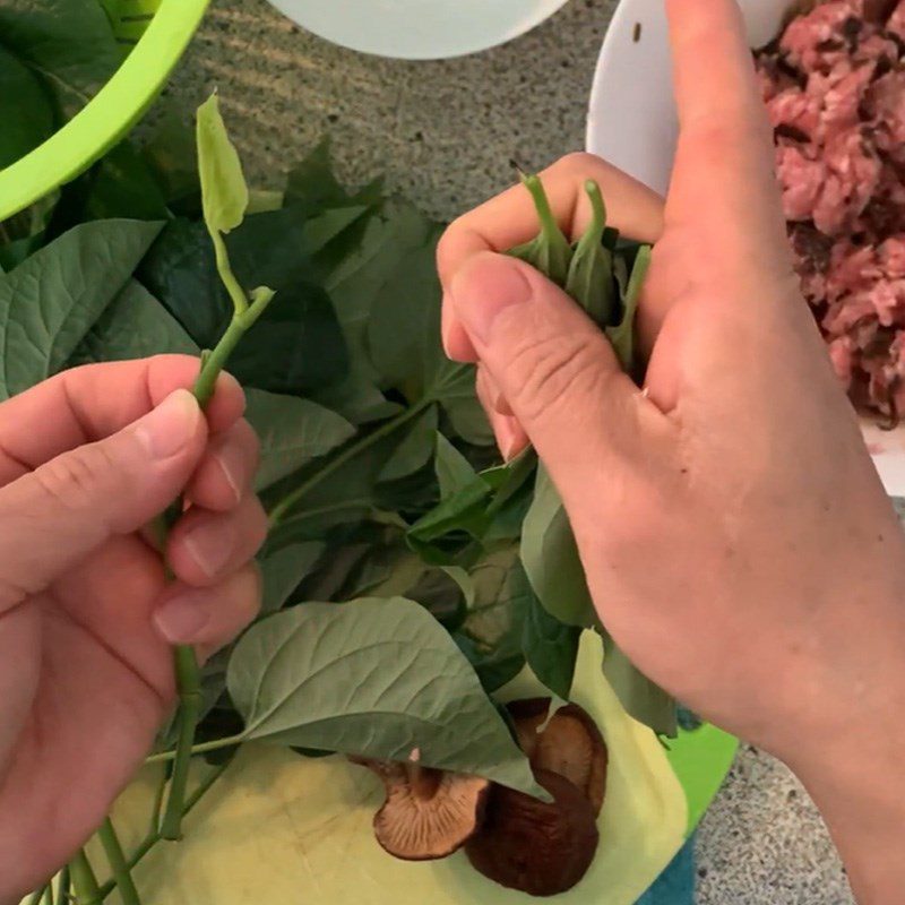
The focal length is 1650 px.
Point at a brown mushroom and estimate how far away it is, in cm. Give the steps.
Position in the image: (425, 809)
Edges: (384, 803), (482, 817)
Span in pixels = sqrt((482 - 384)^2 + (817 - 803)^2) = 99 px
Real span ≈ 3.3 cm
Distance from the camera = focal length * real span / span in pixels = 1650 * 3.3 / 99 = 55.0 cm
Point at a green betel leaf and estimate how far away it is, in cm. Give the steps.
Position in the image: (372, 690)
Edges: (236, 647), (524, 756)
Span in pixels = sqrt((524 - 236)^2 + (756 - 647)^2) = 308 px
Real span ≈ 9.9 cm
Distance from the camera = focal length * real span / span in pixels = 1650 * 9.9 / 308 = 53.0 cm
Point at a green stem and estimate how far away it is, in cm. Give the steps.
Position in the image: (173, 513)
Edges: (169, 838), (223, 246)
Span in pixels = sqrt((223 - 169)^2 + (838 - 246)^2) = 594 px
Real span ≈ 17.4 cm
Distance from the camera = focal length * real span / span in pixels = 1650 * 17.4 / 594 = 48.3 cm
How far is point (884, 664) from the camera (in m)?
0.442
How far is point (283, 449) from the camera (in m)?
0.541
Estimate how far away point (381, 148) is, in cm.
62.3
